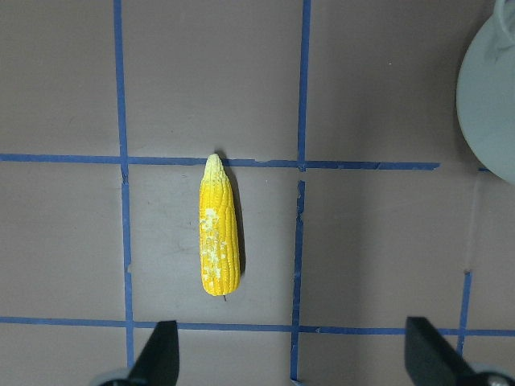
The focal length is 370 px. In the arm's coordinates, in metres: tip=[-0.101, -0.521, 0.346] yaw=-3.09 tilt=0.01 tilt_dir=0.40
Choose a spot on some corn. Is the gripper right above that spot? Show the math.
Corn: pixel (217, 215)
Where the gripper would land: (272, 206)
Error right in the picture ≈ -0.070 m
Error up in the picture ≈ -0.003 m
Picture right, in the arm's axes = (cos(yaw), sin(yaw)) = (cos(-3.09), sin(-3.09)) = (-0.999, -0.052)
Picture up, in the arm's axes = (-sin(yaw), cos(yaw)) = (0.052, -0.999)
Move = error right * picture right + error up * picture up = -0.070 * (-0.999, -0.052) + (-0.003) * (0.052, -0.999) = (0.070, 0.007) m
Target = tip + move = (-0.101, -0.521) + (0.070, 0.007) = (-0.031, -0.514) m
Length of the move = sqrt(0.070^2 + 0.007^2) = 0.070 m
Lined up (within 0.02 m)? 0.070 >= 0.02, so no
